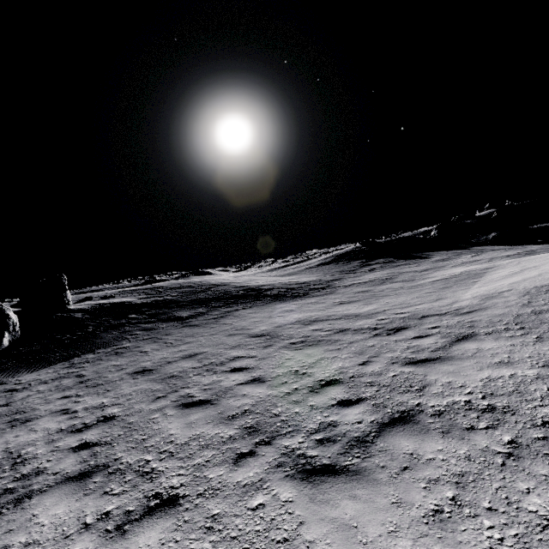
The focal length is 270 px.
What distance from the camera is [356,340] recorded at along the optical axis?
30.6 ft

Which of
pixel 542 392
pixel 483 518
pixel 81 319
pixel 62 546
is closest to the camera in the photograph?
pixel 483 518

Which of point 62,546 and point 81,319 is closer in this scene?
point 62,546

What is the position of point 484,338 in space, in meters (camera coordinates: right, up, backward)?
(5.48, -1.67, -7.17)

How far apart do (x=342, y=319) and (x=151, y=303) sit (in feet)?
55.5

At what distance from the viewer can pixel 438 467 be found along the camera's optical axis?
11.9 ft

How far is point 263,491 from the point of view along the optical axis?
386 cm

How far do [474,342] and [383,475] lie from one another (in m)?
5.07

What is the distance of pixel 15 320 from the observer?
16.6 meters

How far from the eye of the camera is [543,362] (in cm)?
536

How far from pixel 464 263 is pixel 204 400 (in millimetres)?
21247

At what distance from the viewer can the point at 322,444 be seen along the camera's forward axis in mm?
4602

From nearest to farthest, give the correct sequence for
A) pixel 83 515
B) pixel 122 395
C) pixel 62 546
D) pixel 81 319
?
pixel 62 546, pixel 83 515, pixel 122 395, pixel 81 319

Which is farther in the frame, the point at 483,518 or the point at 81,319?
the point at 81,319

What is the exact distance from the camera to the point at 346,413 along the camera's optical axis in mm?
5312

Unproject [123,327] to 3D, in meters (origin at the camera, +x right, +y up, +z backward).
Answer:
(-9.54, -3.34, -17.39)

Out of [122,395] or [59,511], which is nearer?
[59,511]

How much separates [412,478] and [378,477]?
42 cm

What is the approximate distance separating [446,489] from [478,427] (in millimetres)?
1315

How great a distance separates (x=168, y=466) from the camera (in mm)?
4840

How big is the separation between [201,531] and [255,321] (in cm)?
1128

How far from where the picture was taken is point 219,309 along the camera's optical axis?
1912cm

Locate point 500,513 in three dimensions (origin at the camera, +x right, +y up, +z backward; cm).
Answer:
(238, -252, -289)
